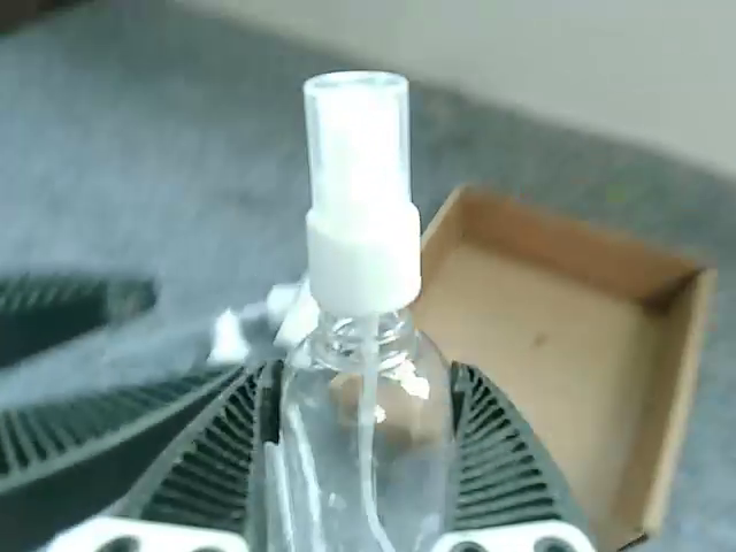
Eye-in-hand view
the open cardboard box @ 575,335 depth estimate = 30.3 cm
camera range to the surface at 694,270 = 29.1 cm
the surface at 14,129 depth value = 42.8 cm
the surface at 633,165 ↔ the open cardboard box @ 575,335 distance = 16.3 cm
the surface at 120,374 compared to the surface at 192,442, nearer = the surface at 192,442
